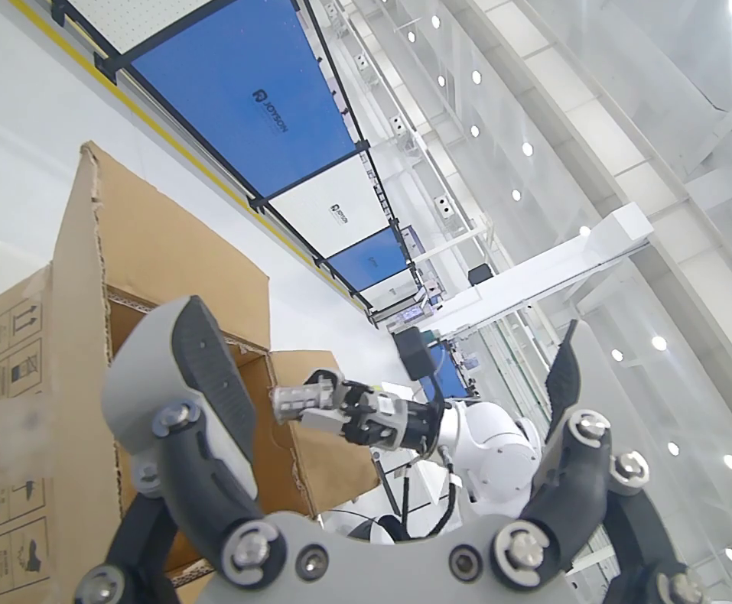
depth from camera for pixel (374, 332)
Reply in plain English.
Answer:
The camera depth at pixel (374, 332) is 6.23 m.
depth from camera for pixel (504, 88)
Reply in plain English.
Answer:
The camera depth at pixel (504, 88) is 8.12 m.
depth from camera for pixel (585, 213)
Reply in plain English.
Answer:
The camera depth at pixel (585, 213) is 7.58 m.
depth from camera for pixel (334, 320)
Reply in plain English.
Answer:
The camera depth at pixel (334, 320) is 4.26 m.
